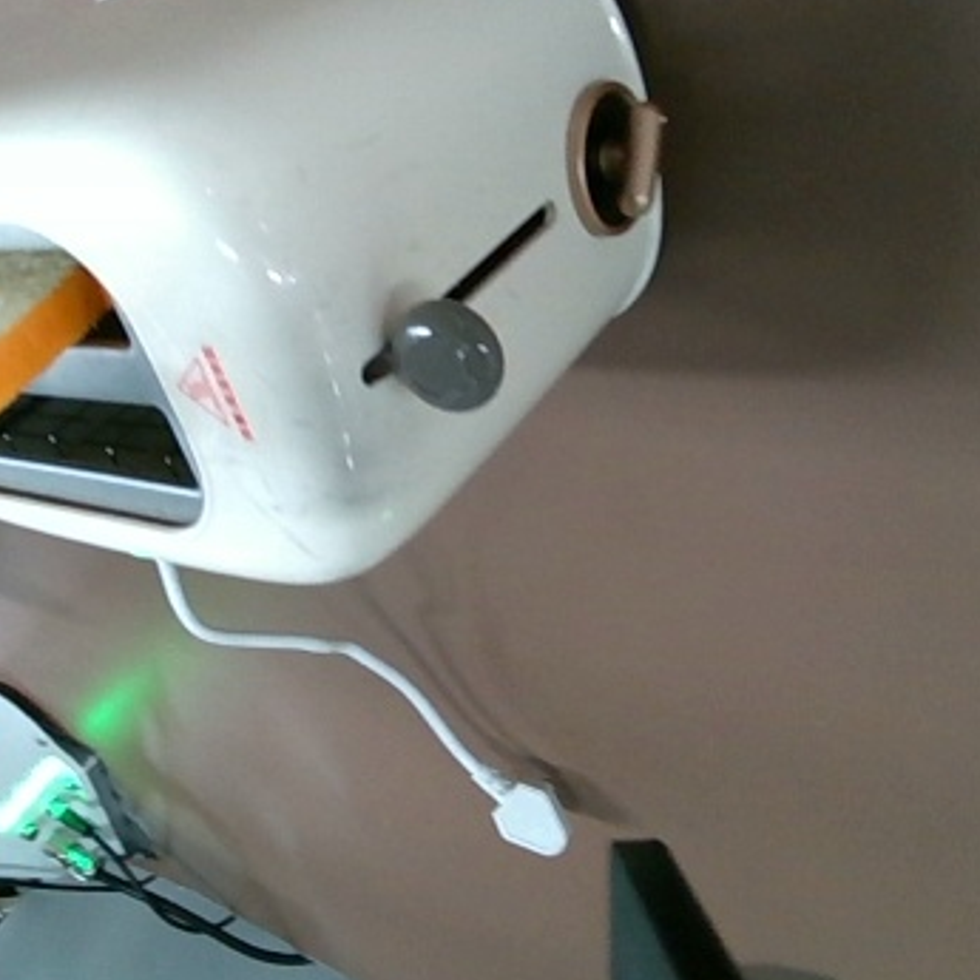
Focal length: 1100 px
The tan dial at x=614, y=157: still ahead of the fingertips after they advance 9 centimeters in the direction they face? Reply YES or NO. YES
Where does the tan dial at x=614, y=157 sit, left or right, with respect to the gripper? right
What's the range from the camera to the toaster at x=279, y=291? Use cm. 21.4
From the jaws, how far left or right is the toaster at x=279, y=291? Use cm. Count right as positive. -0.9
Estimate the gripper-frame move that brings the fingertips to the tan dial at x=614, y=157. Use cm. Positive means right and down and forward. 7.1, -11.5, 14.4
